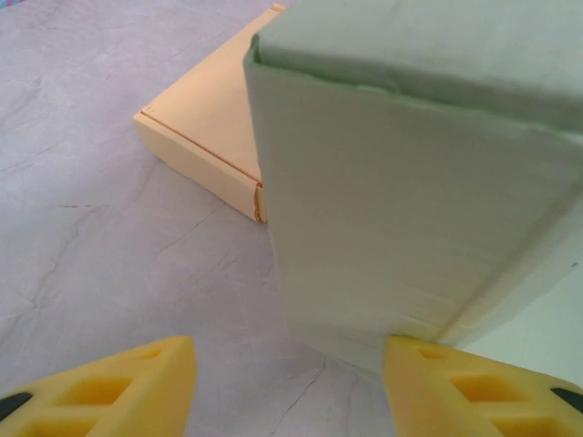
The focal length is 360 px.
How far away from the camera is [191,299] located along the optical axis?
21.4 centimetres

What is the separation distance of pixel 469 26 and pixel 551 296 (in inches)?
9.06

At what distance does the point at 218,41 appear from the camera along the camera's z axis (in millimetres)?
328

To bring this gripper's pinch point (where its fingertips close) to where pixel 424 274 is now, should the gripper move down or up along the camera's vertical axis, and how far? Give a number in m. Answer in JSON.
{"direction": "up", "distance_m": 0.024}

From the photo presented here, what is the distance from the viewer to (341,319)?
10.8cm

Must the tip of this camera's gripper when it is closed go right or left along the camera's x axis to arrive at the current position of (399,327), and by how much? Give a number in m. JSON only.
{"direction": "right", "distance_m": 0.029}

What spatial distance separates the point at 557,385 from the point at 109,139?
291 millimetres

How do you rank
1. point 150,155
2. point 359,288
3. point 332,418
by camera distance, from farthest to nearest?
1. point 150,155
2. point 332,418
3. point 359,288

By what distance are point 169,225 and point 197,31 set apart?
20.6cm

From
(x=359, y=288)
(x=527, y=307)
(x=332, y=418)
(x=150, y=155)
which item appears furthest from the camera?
(x=150, y=155)

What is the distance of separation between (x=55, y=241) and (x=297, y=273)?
20.1 centimetres

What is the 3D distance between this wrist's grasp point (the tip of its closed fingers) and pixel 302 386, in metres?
0.115

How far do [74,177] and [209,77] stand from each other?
0.120 m

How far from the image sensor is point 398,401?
8.3 centimetres

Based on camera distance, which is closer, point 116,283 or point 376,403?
point 376,403

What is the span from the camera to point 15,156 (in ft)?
0.860

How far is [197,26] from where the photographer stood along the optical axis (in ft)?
1.107

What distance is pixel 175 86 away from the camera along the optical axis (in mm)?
239

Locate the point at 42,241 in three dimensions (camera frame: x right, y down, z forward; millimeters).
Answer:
(-159, 14, 230)

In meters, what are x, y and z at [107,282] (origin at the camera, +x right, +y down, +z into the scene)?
(-0.109, 0.039, 0.218)

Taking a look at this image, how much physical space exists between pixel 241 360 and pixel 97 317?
0.292 feet

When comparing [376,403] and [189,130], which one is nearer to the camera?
[376,403]

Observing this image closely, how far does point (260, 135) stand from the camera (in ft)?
0.217

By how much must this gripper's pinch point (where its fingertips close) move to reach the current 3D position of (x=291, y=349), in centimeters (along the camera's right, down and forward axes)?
(0.2, 3.8, 10.9)

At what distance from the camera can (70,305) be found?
0.693ft

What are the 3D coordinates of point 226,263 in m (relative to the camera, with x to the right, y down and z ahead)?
(-0.038, 0.028, 0.226)

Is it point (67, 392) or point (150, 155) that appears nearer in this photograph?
point (67, 392)
